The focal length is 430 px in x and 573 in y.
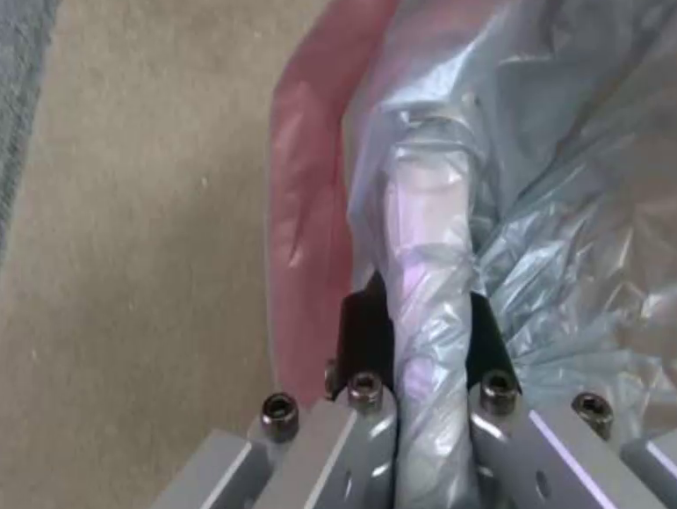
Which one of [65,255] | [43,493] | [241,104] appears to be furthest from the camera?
[241,104]

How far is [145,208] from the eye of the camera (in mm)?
356

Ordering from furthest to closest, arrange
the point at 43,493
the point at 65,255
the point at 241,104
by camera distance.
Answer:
the point at 241,104, the point at 65,255, the point at 43,493

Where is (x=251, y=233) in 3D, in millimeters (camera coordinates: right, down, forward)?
(-71, -13, 360)

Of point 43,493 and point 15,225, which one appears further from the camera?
point 15,225

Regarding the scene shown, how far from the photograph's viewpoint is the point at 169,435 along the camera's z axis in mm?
315

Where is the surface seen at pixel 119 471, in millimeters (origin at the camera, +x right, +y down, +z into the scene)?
(-152, 114, 306)

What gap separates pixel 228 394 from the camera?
322mm

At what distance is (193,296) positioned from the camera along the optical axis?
34.2cm

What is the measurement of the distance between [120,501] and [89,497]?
0.069 ft

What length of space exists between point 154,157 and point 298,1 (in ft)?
0.569

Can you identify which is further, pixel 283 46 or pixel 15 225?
pixel 283 46

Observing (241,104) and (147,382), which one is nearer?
(147,382)

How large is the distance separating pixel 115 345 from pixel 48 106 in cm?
16.1

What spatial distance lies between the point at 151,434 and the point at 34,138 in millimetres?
202

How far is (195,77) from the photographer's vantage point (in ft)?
1.274

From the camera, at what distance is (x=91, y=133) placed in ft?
1.200

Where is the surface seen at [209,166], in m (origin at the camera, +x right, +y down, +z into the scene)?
(-0.107, -0.055, 0.370)

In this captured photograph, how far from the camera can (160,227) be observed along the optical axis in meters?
0.354

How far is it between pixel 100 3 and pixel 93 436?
0.905 ft

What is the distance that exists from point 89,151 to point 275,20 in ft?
0.595

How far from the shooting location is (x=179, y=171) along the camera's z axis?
14.43 inches

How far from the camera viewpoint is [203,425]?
1.041ft
